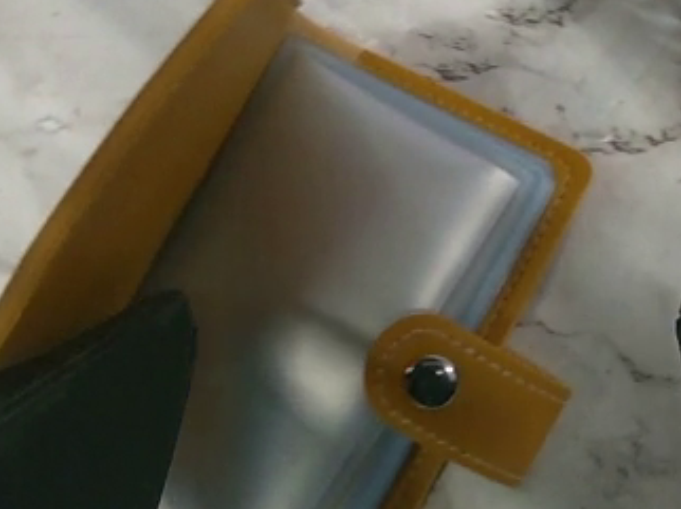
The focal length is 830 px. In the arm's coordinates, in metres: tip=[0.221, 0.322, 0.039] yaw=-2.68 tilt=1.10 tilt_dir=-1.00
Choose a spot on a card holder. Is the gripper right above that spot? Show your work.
Card holder: pixel (356, 227)
Spot straight below the gripper: (433, 310)
Gap right in the image ~ -0.015 m
Gap up in the image ~ 0.017 m
Image right, in the arm's axes = (cos(yaw), sin(yaw)) = (cos(-2.68), sin(-2.68)) = (-0.895, -0.445)
Image up, in the arm's axes = (-sin(yaw), cos(yaw)) = (0.445, -0.895)
Move = gap right * image right + gap up * image up = -0.015 * (-0.895, -0.445) + 0.017 * (0.445, -0.895) = (0.021, -0.009) m
Target = tip + move = (0.221, 0.322) + (0.021, -0.009) = (0.242, 0.313) m
Distance to move = sqrt(0.021**2 + (-0.009)**2) = 0.023 m
Lined up (within 0.02 m)? 0.023 >= 0.02, so no
